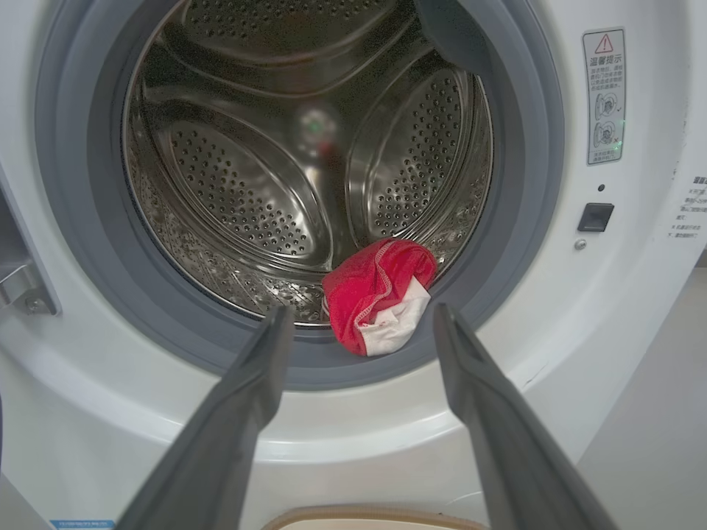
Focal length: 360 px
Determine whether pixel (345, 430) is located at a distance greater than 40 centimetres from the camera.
No
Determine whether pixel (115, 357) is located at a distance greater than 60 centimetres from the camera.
No
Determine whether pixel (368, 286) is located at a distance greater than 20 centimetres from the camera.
Yes
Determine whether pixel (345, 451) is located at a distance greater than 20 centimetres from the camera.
Yes
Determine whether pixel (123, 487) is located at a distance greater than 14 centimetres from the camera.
Yes
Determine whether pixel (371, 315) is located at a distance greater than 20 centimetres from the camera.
Yes
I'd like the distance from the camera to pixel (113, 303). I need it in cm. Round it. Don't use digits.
Twenty-five centimetres
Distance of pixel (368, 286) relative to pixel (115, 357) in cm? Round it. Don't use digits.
Twenty-one centimetres
